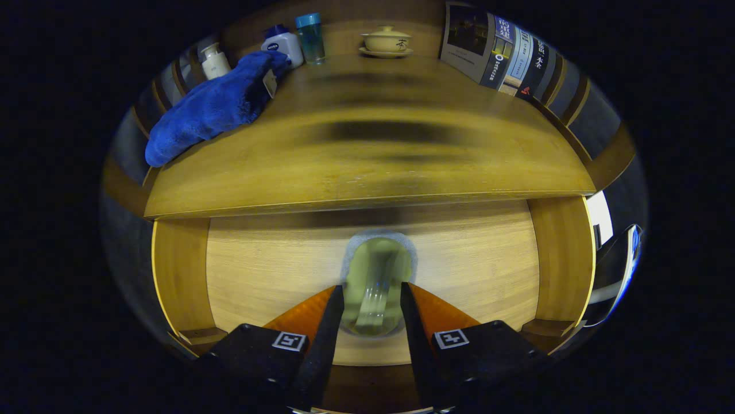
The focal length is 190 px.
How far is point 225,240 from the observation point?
0.663 feet

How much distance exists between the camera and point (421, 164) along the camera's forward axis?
0.096 metres

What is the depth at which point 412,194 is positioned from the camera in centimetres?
9.0

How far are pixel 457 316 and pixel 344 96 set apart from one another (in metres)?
0.197

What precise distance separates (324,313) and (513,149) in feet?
0.608

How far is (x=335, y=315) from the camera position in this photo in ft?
0.339

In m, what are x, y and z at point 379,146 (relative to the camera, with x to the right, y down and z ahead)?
(0.003, -0.045, 0.101)

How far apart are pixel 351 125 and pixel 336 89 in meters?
0.070

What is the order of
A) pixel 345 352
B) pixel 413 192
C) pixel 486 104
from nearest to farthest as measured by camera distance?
pixel 413 192 → pixel 486 104 → pixel 345 352

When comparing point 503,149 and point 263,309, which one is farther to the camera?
point 263,309

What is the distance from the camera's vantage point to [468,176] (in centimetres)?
9.4

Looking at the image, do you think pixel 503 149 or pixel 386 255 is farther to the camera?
pixel 386 255

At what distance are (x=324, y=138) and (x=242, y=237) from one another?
19.6 centimetres

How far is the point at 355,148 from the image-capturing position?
10.1 cm

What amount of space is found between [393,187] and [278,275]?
0.184 meters

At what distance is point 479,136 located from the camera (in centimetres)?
10.7

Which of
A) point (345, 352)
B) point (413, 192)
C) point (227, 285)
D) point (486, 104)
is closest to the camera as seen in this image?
point (413, 192)

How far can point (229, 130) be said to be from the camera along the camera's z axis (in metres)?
0.104

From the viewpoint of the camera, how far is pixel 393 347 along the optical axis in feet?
0.519

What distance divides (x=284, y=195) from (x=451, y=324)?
0.383 ft

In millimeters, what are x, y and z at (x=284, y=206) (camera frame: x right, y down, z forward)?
(-46, -5, 90)

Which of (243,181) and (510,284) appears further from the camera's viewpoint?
(510,284)

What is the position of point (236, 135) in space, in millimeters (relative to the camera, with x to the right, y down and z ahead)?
(-113, -75, 112)
